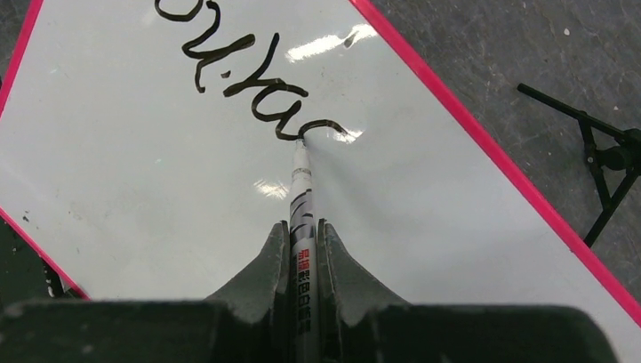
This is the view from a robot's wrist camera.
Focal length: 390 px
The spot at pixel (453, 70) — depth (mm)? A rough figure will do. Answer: 396 mm
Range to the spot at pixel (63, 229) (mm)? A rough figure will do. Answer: 273 mm
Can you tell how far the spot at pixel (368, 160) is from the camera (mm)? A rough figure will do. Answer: 180 mm
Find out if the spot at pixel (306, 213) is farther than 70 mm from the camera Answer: yes
